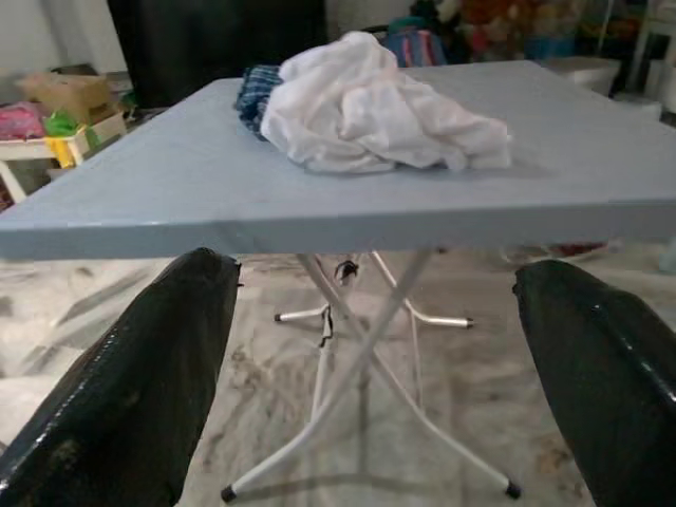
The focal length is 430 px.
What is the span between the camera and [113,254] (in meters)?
0.443

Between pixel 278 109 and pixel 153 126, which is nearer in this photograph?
pixel 278 109

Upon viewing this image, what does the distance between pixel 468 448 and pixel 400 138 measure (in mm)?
802

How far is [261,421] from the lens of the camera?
1.073 m

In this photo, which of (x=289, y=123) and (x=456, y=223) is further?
(x=289, y=123)

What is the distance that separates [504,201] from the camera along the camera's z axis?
0.391 metres

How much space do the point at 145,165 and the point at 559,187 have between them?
0.502m

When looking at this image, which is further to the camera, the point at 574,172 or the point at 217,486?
the point at 217,486

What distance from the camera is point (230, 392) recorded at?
1161mm

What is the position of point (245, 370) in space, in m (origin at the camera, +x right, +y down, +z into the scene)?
(-0.262, 0.347, 1.222)

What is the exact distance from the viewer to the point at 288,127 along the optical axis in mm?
483

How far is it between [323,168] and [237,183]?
0.331 feet

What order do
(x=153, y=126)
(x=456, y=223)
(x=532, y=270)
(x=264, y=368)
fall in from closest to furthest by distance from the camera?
1. (x=532, y=270)
2. (x=456, y=223)
3. (x=153, y=126)
4. (x=264, y=368)

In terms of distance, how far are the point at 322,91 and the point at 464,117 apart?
166 mm

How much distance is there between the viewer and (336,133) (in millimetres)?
472

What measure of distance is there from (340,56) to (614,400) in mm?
526

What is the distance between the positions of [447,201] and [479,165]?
9.3 centimetres

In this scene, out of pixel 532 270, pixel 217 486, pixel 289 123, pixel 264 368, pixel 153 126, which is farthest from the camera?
pixel 264 368

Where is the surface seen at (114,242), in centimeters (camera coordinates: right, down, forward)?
(-22.8, -0.7, 43.7)

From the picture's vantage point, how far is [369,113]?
0.456 meters

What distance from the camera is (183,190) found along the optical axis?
487 millimetres

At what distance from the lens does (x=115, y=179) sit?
54.0cm

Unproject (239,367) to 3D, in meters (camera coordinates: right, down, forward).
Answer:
(-0.283, 0.341, 1.236)
